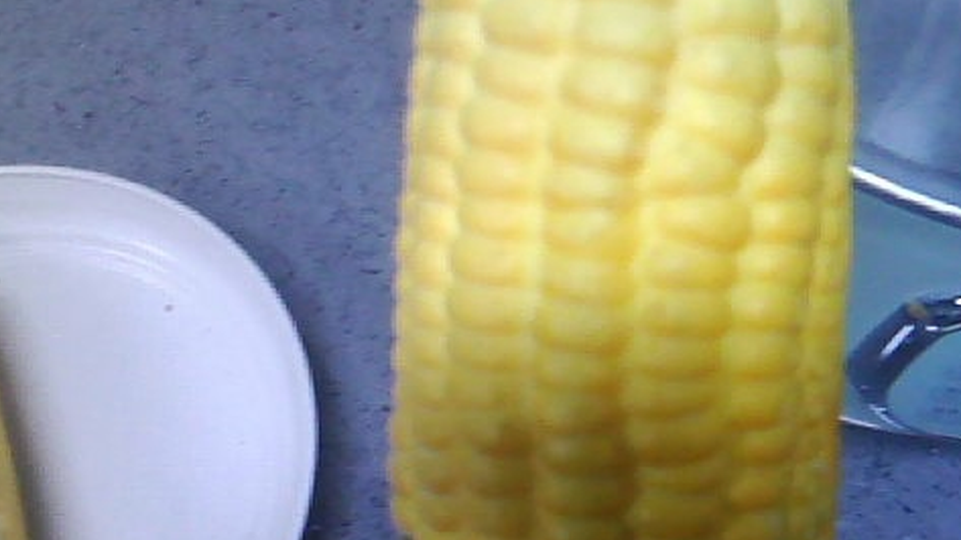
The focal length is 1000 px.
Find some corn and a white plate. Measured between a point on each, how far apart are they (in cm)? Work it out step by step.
Corn: at (626, 210), depth ≈ 8.0 cm
White plate: at (153, 368), depth ≈ 31.1 cm
Difference across the image ≈ 14.2 cm
Depth difference = 31.1 - 8.0 = 23.1 cm
Total distance = √(difference across the image² + depth difference²) = √(14.2² + 23.1²) = 27.1 cm
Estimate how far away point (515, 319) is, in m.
0.08
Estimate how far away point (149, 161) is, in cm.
34.8
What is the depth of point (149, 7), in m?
0.37
